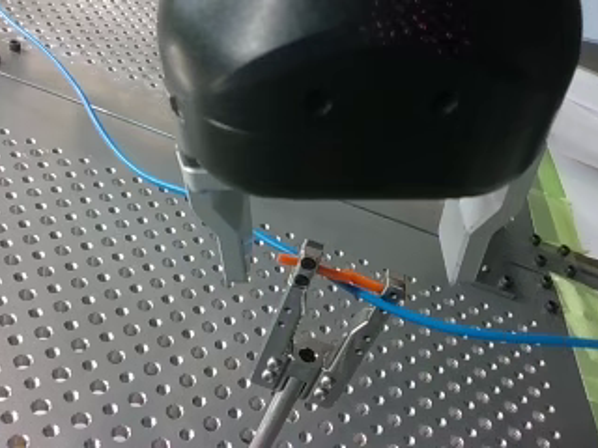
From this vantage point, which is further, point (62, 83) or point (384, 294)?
point (62, 83)

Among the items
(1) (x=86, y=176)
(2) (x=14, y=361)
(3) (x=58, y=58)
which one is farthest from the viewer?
(3) (x=58, y=58)

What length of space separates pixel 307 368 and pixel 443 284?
0.902ft

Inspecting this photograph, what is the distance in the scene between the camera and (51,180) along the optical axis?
394mm

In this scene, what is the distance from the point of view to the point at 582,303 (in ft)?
1.540

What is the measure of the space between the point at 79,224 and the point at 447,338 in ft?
0.852

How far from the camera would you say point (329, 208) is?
47.0cm

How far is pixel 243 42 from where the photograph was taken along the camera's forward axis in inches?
2.91

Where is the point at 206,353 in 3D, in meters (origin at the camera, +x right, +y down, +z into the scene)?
(-0.053, 0.075, 0.324)

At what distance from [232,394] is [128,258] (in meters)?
0.114

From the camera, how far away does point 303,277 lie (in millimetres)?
166

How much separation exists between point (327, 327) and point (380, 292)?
0.686 ft

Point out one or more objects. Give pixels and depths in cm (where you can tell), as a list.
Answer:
- orange-tabbed fork clip (288, 312): 17.4 cm
- blue cable (503, 335)

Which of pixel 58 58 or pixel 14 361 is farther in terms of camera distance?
pixel 58 58

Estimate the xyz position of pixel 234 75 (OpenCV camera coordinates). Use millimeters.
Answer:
(-8, -19, 75)

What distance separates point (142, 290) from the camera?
0.345 meters

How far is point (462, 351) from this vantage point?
1.273 ft

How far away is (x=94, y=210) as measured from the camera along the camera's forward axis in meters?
0.385
